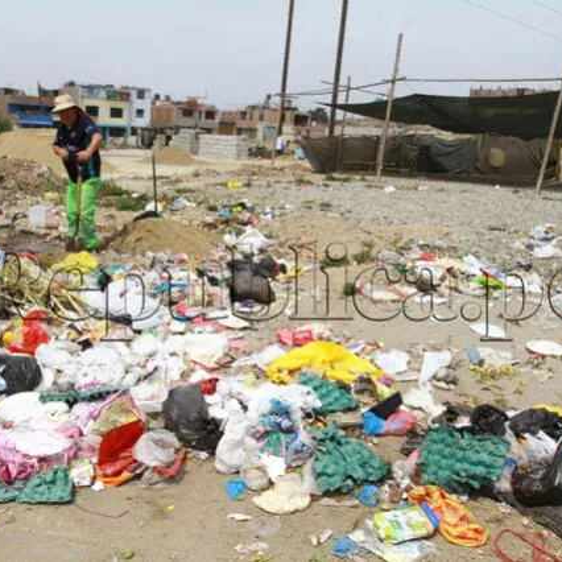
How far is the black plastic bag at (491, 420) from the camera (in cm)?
290.0
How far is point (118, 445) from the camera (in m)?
2.678
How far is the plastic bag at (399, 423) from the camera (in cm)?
306.2
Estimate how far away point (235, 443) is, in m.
2.740
